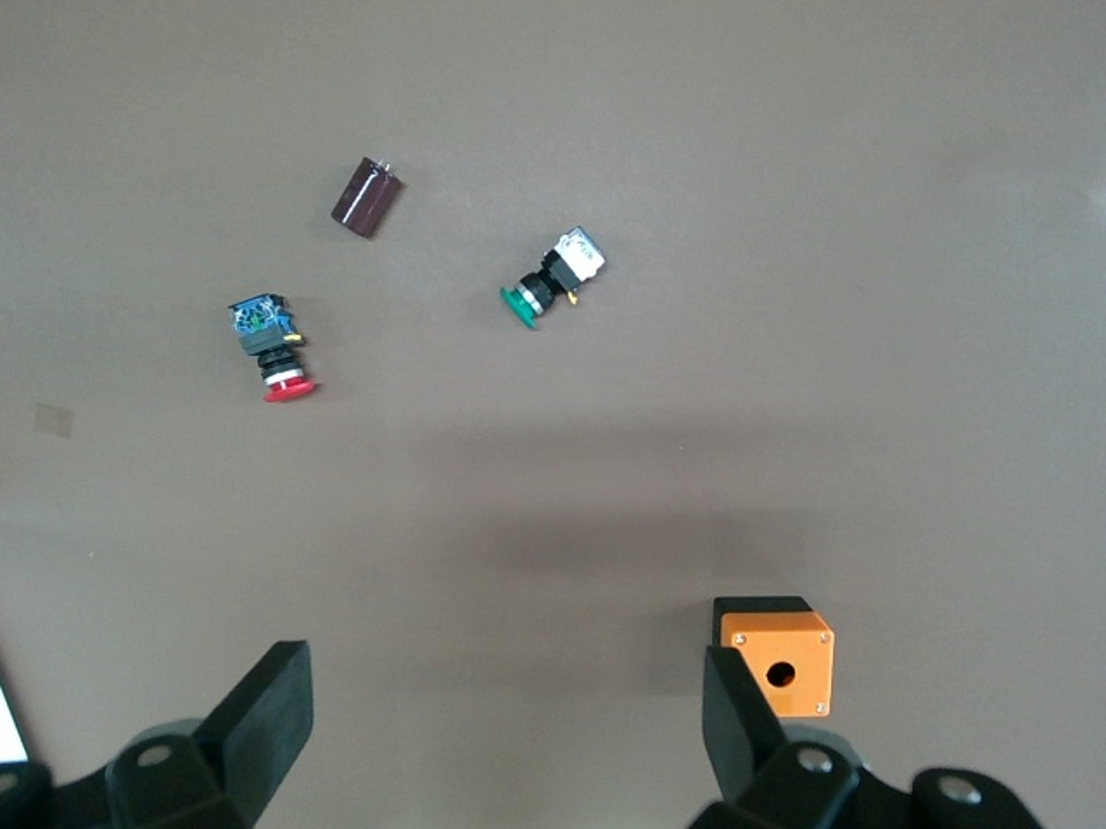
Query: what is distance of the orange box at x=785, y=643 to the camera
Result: 500 millimeters.
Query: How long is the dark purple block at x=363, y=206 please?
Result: 52 millimeters.
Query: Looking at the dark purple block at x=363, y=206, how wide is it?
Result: 30 millimeters.
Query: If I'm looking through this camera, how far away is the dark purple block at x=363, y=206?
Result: 490 millimeters.
